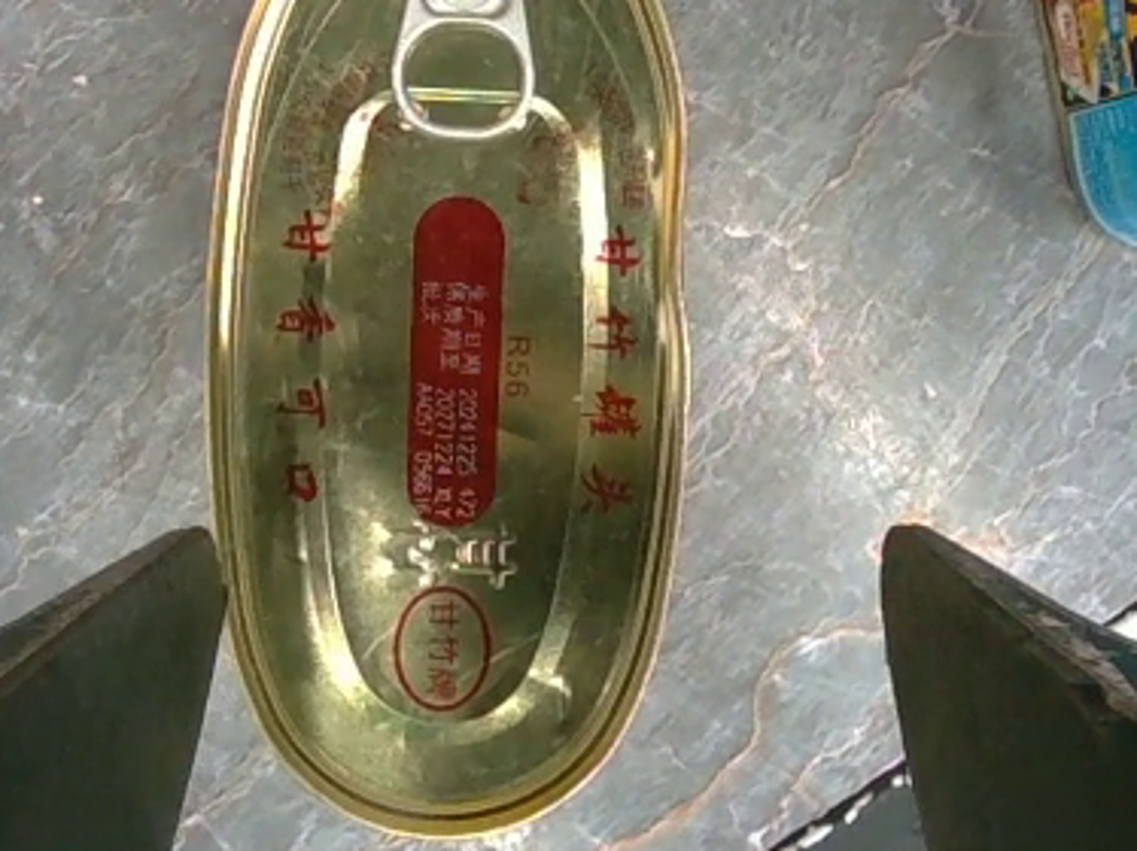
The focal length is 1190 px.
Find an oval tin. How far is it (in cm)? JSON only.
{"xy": [445, 402], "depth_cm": 17.8}
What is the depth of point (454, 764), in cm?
18.4
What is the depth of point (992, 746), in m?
0.108
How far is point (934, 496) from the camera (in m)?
0.231
